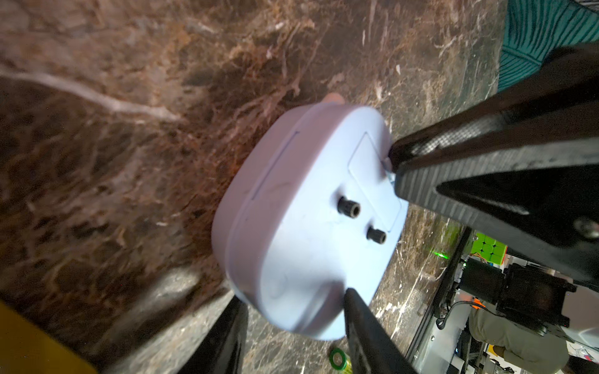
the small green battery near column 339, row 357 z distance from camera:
174 millimeters.
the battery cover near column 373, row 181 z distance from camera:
93 millimeters.
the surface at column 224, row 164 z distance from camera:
90 millimeters.
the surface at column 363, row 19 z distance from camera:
129 millimeters.
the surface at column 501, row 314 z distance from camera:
371 millimeters.
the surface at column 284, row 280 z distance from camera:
72 millimeters.
